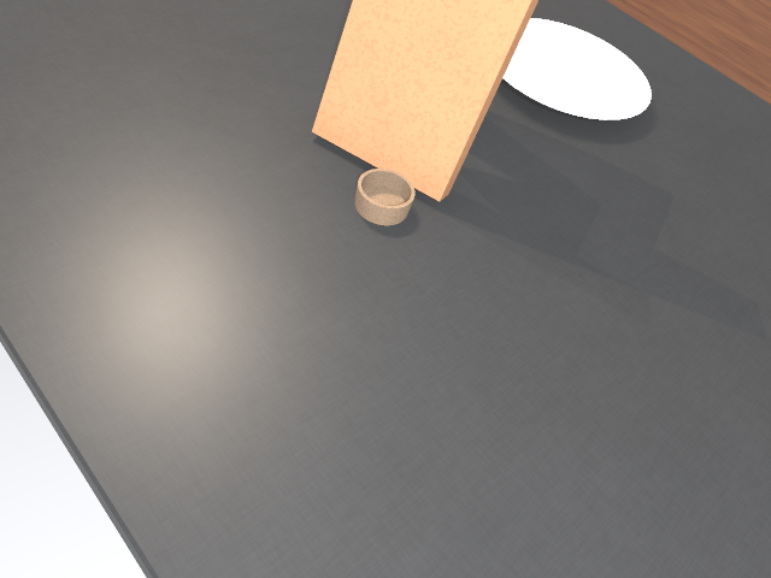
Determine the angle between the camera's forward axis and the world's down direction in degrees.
41°
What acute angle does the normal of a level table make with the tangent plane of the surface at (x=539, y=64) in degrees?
90°
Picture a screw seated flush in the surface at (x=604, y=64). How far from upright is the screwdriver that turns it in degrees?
24°
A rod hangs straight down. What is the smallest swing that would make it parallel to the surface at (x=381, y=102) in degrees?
17°
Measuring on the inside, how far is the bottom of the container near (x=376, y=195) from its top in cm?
1.5 centimeters
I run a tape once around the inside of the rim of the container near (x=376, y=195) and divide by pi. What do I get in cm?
3.7 centimeters
